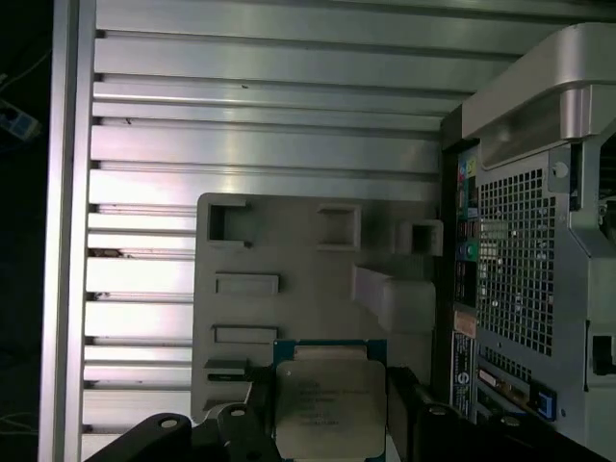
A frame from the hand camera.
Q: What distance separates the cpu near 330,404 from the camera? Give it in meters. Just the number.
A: 0.141
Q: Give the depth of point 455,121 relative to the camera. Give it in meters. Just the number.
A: 0.315
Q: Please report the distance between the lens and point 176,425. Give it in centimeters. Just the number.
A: 9.7
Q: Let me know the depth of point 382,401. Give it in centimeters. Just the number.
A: 14.2
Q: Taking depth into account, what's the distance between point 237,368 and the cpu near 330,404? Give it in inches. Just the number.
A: 7.8
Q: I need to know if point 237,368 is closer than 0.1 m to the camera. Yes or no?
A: no
